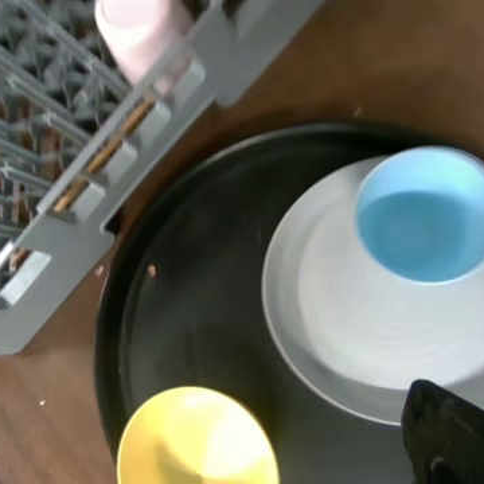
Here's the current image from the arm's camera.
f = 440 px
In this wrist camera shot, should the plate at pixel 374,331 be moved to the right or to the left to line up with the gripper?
left
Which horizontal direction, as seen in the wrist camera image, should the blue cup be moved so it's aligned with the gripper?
left
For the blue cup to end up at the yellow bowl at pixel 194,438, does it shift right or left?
left
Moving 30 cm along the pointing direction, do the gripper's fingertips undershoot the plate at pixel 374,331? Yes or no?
no
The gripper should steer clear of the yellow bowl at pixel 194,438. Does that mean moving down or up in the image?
up
